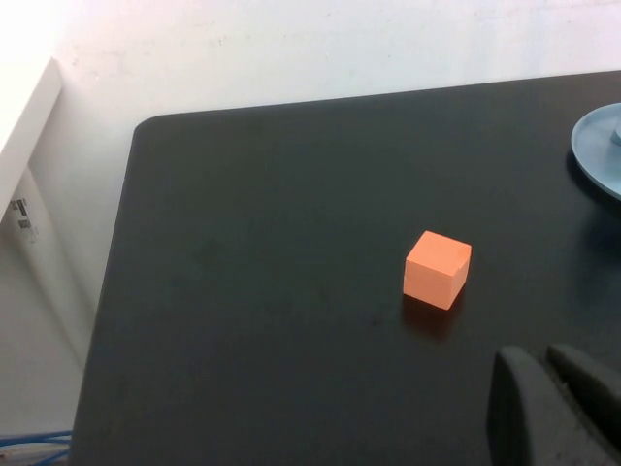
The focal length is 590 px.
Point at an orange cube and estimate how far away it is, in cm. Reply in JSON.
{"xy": [438, 269], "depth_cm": 41.8}
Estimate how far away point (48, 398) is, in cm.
95.7
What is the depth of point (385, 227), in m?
0.502
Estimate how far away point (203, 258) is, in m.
0.484
